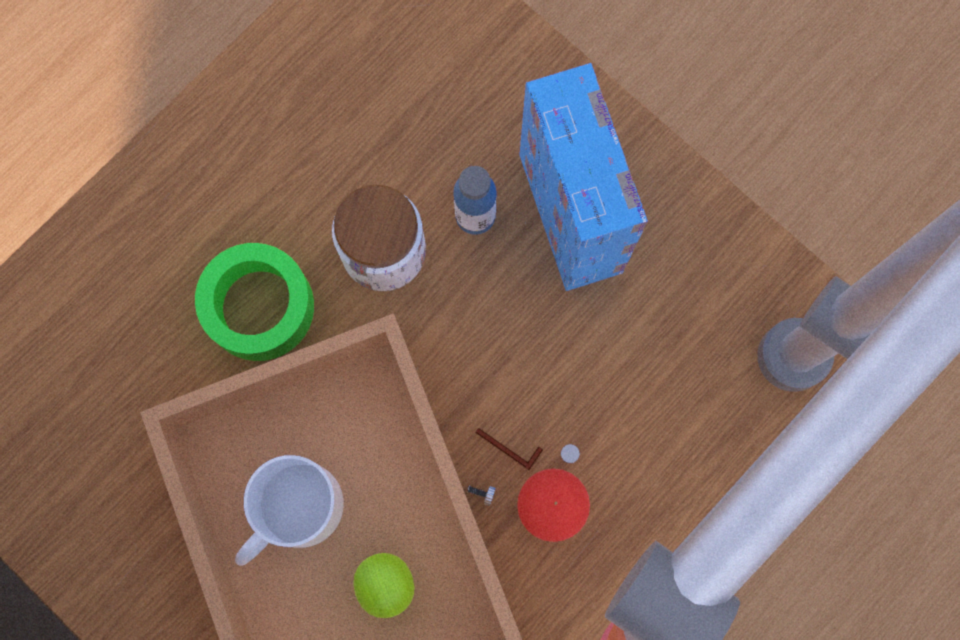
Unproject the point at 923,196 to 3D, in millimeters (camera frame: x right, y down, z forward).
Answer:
(811, -226, 2308)

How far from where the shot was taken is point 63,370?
1.291m

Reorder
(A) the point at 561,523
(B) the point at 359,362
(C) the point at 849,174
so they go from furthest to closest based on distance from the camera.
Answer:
1. (C) the point at 849,174
2. (B) the point at 359,362
3. (A) the point at 561,523

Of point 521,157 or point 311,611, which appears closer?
point 311,611

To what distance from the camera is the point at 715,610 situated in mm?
721

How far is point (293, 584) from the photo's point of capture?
4.091ft

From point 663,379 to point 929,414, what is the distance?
1128 millimetres

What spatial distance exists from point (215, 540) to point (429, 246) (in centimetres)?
36.8

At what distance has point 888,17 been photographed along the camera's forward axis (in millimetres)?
2374

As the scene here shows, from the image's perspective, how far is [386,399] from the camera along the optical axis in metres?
1.282

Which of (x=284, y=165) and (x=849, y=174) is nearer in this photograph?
(x=284, y=165)

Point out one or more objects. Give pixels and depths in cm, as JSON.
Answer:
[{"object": "mug", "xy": [290, 505], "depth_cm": 125.8}, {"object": "bolt", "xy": [483, 494], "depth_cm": 125.5}]

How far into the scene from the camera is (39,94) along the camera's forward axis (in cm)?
234.9

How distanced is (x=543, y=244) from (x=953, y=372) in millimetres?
1225

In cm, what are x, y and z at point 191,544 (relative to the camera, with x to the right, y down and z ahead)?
(-27.1, 21.1, 118.4)

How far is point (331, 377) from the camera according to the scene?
1.286 metres

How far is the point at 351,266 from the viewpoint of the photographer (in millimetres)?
1225

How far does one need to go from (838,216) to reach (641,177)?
1.087m
